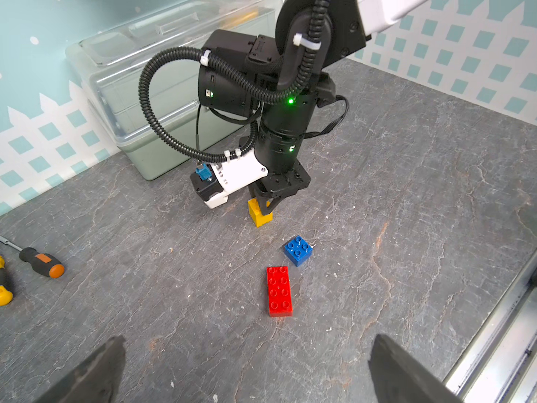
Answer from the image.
Operator: How far is the yellow brick at (261, 218) from the end effector fingertips? Measure in inches.
Robot: 12.9 inches
Operator: Is the blue square lego brick at (298, 249) right of the gripper or left of it?
Robot: Right
Operator: tcp to the blue square lego brick at (298, 249) along the approach axis, how far
Measure in inches.
Robot: 9.9 inches
